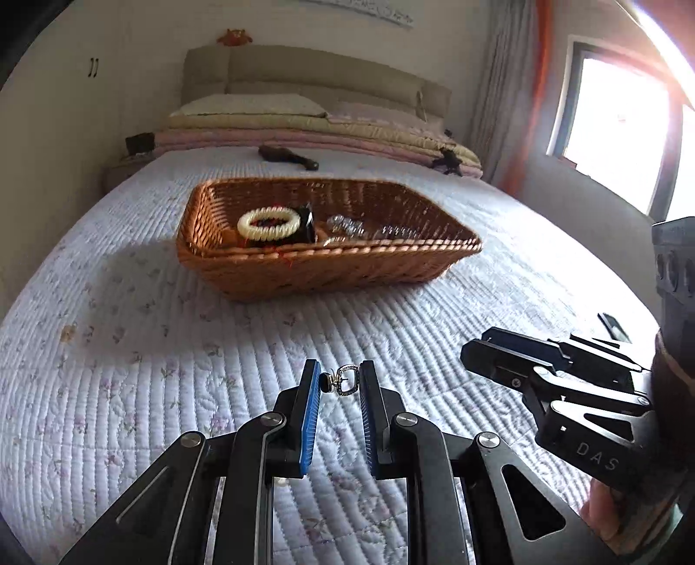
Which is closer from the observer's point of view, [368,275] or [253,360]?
[253,360]

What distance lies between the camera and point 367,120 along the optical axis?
3.518 ft

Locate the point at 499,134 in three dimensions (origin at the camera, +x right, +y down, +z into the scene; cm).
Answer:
(128.0, -132.2, 159.7)

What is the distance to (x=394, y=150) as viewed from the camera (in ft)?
3.786

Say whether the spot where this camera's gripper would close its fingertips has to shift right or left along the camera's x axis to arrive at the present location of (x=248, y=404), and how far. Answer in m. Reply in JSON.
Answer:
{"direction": "left", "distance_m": 0.056}

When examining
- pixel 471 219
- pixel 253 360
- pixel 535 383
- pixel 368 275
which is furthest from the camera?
pixel 471 219

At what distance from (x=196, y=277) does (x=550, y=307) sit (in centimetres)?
45.3

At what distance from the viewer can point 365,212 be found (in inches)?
14.27

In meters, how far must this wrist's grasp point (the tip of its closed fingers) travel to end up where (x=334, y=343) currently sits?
0.069

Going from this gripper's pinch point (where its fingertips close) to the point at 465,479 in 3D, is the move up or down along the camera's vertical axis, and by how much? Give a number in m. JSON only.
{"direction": "down", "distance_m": 0.021}

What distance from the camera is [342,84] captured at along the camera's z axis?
4.336 ft

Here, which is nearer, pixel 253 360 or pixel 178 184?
pixel 253 360

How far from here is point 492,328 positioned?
5.98 inches

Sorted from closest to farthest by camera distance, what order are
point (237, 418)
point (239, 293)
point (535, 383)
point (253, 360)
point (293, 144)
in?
point (535, 383) < point (237, 418) < point (253, 360) < point (239, 293) < point (293, 144)

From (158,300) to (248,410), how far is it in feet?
0.435

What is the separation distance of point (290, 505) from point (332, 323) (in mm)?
140

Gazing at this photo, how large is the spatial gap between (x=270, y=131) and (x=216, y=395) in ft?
3.646

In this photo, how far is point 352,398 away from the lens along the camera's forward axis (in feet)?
0.537

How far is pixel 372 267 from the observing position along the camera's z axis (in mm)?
226

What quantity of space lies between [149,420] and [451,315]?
266 millimetres

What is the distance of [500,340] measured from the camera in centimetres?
14.7

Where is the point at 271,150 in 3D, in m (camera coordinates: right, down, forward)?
(-0.222, -0.461, 0.734)

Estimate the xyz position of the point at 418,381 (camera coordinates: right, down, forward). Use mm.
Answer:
(56, 61, 185)

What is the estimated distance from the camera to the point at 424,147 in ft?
3.951

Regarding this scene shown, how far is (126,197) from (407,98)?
1.881 meters

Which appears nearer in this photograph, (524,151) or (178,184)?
(178,184)

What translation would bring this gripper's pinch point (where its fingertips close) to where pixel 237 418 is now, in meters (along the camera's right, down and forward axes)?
(-0.061, 0.036, 0.007)
